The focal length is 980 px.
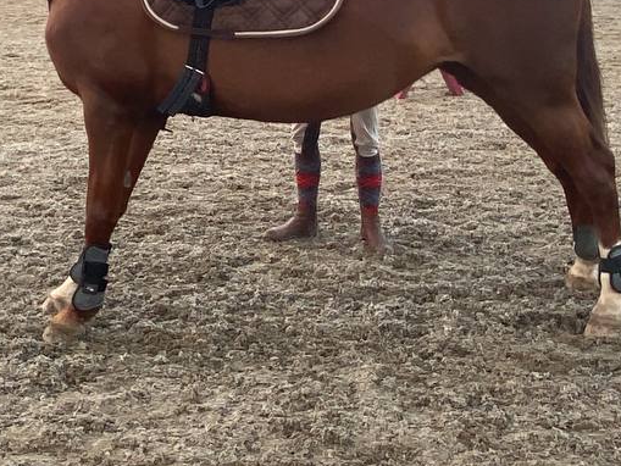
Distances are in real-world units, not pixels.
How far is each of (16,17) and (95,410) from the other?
29.5 ft

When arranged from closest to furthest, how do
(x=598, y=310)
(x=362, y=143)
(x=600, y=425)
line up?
(x=600, y=425) < (x=598, y=310) < (x=362, y=143)

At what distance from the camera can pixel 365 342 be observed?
3.55 meters

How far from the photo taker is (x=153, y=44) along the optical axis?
3.38 m

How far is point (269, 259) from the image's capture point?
433 cm

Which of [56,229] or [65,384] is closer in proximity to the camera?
[65,384]

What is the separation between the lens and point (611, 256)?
365cm

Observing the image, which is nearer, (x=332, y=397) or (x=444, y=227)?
(x=332, y=397)

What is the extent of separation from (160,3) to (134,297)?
1234mm

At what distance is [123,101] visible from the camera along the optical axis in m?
3.46

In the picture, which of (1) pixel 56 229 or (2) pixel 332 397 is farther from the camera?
(1) pixel 56 229

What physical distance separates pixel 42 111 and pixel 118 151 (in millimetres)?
3651

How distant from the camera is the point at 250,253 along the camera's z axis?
4399 millimetres

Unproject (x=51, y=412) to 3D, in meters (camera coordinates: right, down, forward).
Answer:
(-0.80, 0.56, 3.00)

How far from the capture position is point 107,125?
3.48 m

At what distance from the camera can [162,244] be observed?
4477 millimetres

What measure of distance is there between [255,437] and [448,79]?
7.68 ft

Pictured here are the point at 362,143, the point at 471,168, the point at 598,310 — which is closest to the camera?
the point at 598,310

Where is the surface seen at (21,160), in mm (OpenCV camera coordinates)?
(-1747, -436, 5739)

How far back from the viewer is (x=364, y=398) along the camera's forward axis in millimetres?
3135

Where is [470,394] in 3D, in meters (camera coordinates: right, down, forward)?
(0.49, 0.50, 3.19)

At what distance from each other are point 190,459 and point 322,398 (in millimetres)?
540

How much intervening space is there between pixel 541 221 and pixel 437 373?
1.72m
